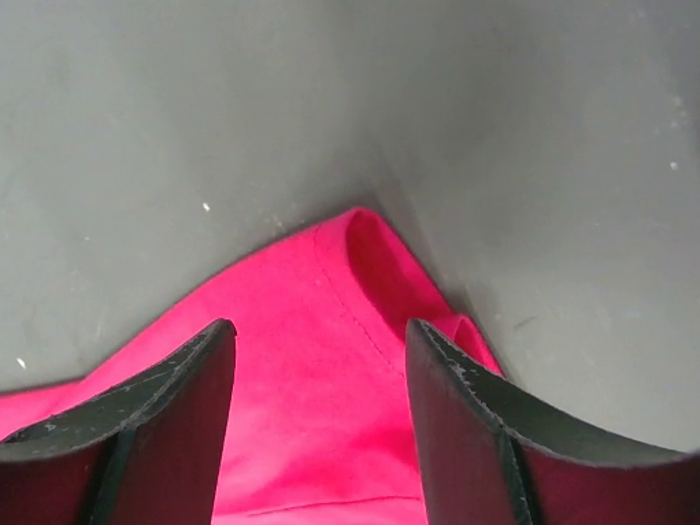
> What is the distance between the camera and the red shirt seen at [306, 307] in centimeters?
18.8
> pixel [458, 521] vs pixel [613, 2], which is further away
pixel [613, 2]
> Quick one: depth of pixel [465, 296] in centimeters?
17.6
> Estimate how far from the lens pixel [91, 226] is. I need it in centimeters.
22.3
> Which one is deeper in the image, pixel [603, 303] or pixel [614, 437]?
pixel [603, 303]
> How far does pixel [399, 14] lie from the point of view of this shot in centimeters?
14.9
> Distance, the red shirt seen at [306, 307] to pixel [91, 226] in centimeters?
10.6
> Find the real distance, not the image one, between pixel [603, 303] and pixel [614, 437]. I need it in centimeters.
9.5
